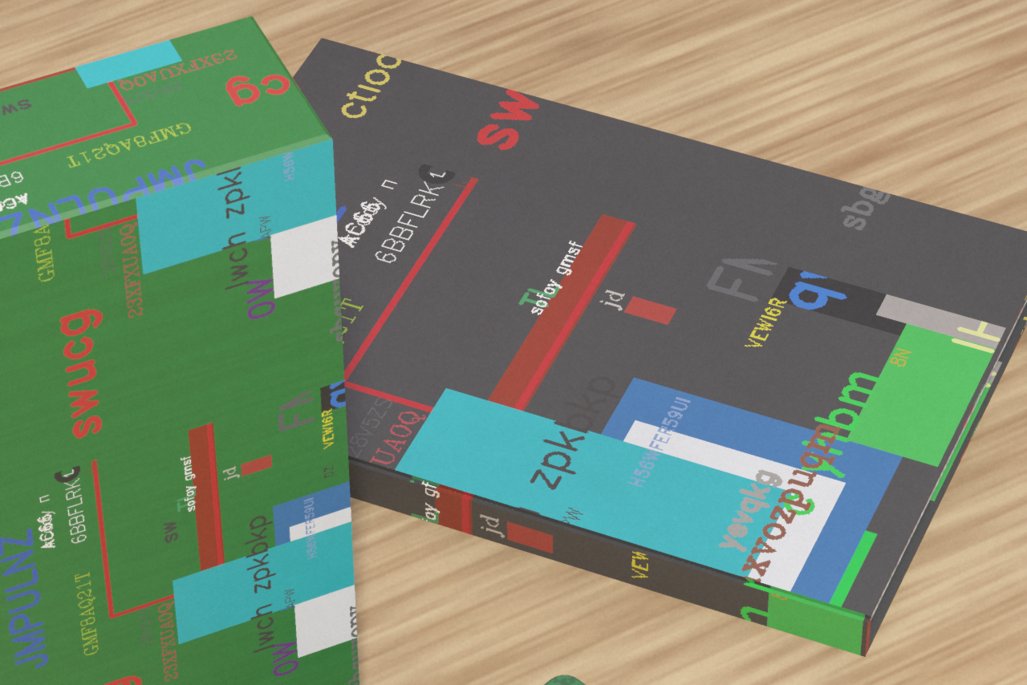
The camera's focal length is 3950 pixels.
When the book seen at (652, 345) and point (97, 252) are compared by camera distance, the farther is the book seen at (652, 345).
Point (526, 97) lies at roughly 89.9 centimetres from the camera.
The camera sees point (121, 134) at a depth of 64.8 centimetres.
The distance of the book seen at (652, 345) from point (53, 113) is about 21.9 centimetres.
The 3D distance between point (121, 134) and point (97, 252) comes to 2.1 centimetres.
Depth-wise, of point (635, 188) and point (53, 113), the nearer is point (53, 113).
